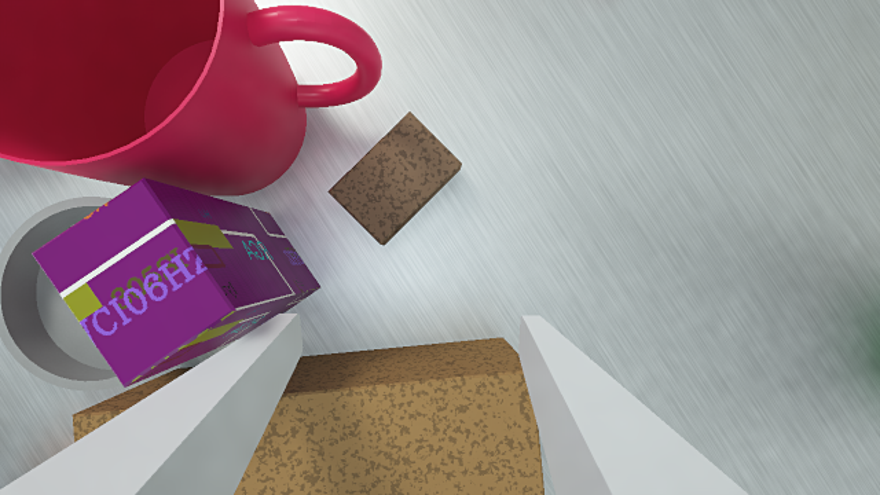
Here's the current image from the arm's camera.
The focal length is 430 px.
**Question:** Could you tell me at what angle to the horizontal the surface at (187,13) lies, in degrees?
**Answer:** 84°

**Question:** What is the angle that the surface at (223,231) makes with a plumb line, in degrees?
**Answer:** 0°

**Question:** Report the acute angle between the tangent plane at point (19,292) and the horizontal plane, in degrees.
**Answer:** 88°

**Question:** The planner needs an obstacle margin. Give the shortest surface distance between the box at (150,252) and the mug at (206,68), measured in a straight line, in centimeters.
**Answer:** 0.7 cm

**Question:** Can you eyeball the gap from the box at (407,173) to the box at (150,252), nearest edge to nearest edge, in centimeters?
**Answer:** 3.1 cm

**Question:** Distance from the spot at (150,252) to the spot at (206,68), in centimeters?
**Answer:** 5.2 cm

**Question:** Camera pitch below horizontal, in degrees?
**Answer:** 88°

